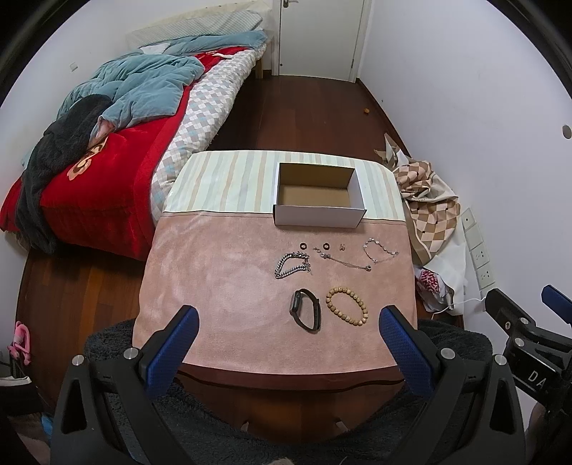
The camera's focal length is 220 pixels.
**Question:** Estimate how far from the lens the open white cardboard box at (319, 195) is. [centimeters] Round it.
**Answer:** Approx. 50 cm

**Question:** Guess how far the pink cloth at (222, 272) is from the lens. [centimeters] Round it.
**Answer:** Approx. 41 cm

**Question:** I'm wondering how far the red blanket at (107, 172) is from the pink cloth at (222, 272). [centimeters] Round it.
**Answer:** Approx. 48 cm

